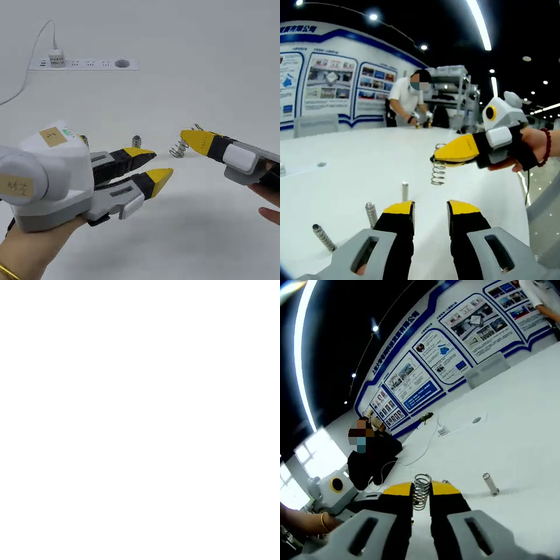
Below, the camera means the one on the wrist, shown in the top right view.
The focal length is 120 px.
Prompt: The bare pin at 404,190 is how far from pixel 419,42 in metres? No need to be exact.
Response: 3.6

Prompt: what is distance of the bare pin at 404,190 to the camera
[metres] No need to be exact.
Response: 0.2

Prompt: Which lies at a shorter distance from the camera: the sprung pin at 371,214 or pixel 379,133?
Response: sprung pin at 371,214

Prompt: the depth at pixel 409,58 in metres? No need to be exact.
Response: 2.7

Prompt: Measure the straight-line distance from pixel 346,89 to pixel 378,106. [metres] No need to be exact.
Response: 0.8

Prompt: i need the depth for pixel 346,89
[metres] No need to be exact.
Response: 1.8

